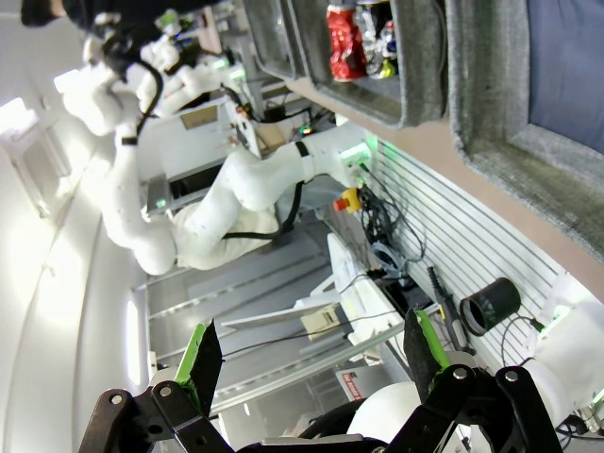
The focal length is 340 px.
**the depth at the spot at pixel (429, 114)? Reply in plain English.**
About 37.5 cm from the camera.

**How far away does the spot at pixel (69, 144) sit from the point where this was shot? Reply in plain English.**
Looks like 289.1 cm.

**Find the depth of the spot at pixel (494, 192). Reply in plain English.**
36.6 cm from the camera.

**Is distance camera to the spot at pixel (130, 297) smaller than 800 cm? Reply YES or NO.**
YES

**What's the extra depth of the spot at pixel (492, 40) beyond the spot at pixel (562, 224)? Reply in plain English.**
by 5.8 cm

